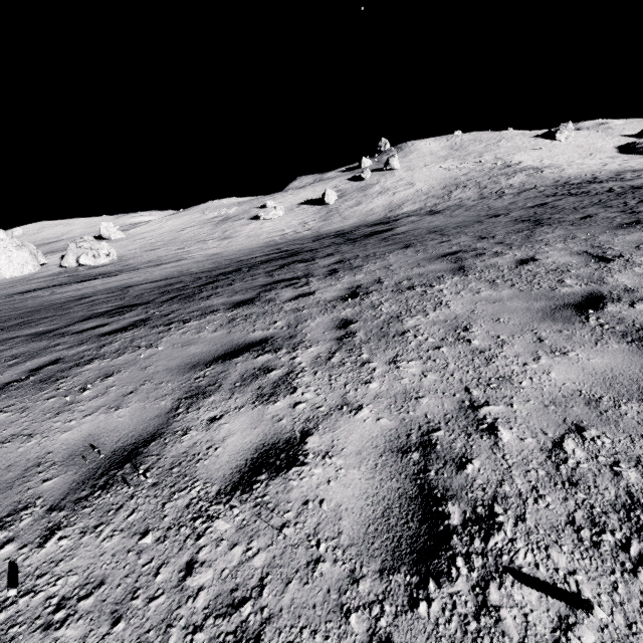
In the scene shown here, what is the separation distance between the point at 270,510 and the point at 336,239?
731 inches

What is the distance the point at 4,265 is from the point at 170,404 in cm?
4244

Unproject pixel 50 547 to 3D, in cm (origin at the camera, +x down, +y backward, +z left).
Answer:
(126, -180, 152)

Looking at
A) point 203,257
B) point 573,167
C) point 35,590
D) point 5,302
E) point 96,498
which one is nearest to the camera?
point 35,590

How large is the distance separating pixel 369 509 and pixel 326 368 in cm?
158

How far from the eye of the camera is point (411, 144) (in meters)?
76.7

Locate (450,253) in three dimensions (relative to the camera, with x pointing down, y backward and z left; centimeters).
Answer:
(-160, -759, -305)

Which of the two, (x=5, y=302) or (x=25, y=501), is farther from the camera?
(x=5, y=302)

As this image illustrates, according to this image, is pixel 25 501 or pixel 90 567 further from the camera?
pixel 25 501

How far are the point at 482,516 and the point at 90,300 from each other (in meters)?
12.4

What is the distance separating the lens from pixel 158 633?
4.51ft

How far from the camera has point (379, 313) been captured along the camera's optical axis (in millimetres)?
4383

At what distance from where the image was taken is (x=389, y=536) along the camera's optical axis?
1.61 metres

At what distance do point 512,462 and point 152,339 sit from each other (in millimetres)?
4760

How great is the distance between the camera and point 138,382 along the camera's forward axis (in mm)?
3502

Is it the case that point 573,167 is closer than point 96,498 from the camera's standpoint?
No

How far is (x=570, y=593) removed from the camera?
51.2 inches

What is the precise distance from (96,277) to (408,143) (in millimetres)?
79063

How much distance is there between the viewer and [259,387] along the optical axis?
3062 mm

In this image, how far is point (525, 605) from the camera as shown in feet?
4.22

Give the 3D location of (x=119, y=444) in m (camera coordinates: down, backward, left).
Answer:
(0.97, -2.54, 1.60)

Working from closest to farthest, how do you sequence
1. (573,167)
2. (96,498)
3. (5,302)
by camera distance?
(96,498) < (5,302) < (573,167)

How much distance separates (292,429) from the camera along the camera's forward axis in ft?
8.04
